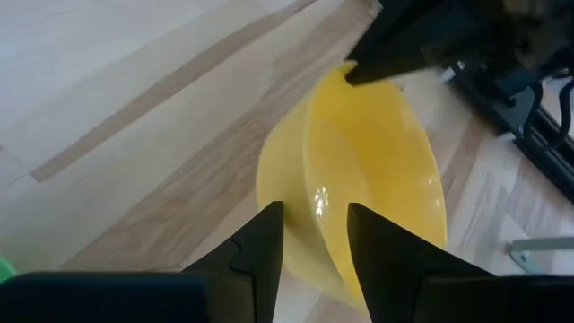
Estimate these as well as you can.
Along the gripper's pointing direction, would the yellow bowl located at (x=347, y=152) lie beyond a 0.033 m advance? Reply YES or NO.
YES.
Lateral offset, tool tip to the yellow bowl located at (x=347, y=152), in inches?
Looks like 0.9 in right.
